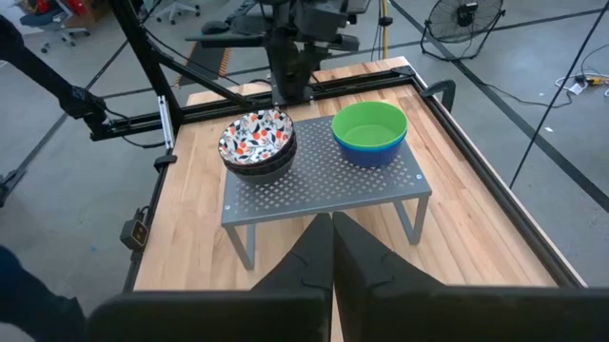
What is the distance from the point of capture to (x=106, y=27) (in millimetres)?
4386

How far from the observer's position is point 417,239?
1.816ft

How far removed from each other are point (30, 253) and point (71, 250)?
0.838ft

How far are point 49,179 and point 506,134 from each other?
311.3 cm

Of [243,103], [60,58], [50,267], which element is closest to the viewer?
[243,103]

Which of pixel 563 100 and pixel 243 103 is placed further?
pixel 563 100

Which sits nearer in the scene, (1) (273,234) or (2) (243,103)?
(1) (273,234)

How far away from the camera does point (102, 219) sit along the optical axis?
5.999 feet

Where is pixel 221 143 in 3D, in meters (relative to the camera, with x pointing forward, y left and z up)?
(0.472, 0.123, 0.044)

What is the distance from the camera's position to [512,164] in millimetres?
1739

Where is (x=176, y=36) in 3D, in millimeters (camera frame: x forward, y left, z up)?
(3589, 1466, 1598)

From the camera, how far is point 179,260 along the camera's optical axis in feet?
1.981

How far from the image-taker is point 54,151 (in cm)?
241.8

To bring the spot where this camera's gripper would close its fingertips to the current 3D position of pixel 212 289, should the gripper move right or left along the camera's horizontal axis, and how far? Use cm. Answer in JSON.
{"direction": "left", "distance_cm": 17.1}

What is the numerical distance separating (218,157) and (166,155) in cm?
15.8

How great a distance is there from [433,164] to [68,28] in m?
5.248

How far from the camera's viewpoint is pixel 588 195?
5.112 feet

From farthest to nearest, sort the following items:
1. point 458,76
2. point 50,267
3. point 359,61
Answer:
1. point 359,61
2. point 458,76
3. point 50,267

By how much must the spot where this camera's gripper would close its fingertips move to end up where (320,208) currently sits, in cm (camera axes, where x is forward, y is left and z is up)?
(35.3, -1.7, -3.5)

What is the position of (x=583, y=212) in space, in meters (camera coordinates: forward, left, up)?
(1.493, -1.378, -0.193)

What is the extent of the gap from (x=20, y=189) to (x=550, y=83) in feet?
12.677

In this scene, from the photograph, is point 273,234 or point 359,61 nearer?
point 273,234

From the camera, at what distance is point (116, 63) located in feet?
11.255

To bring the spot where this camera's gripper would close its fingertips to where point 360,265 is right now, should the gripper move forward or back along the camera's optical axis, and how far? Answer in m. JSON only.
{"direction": "back", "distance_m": 0.039}

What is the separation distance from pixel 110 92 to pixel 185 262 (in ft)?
9.803

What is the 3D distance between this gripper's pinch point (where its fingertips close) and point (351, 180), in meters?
0.387

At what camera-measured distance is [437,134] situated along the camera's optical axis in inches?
30.14
